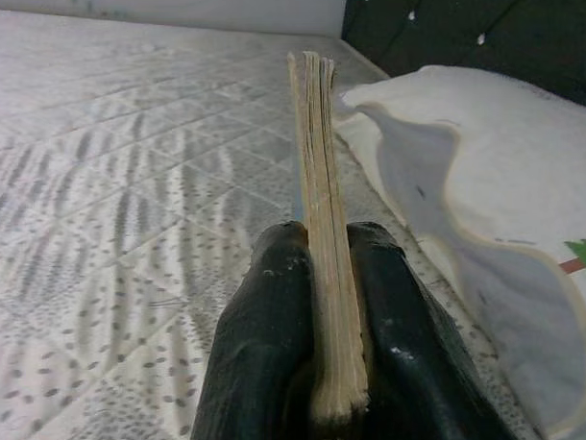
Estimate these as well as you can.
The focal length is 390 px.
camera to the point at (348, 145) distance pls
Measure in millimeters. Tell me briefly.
654mm from the camera.
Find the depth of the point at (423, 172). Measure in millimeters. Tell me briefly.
Roughly 475mm from the viewpoint.
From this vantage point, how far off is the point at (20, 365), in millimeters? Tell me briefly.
Looks like 314mm.
